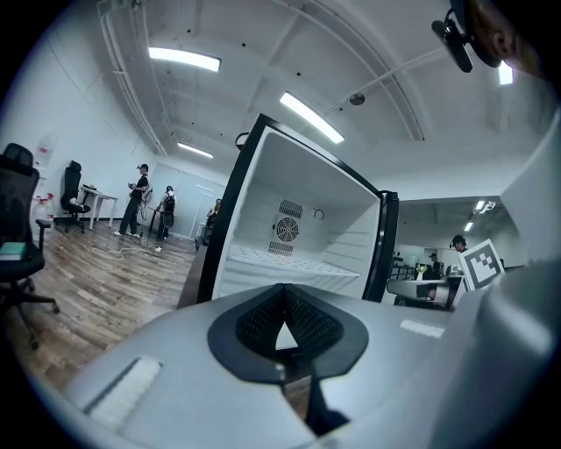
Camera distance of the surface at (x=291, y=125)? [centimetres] 264.7 centimetres
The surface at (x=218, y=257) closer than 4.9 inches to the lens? no
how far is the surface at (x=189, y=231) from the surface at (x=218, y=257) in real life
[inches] 179.7 inches
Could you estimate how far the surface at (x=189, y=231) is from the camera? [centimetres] 372.0 centimetres
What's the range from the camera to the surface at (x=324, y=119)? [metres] 1.561 metres
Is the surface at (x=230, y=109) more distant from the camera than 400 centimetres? no
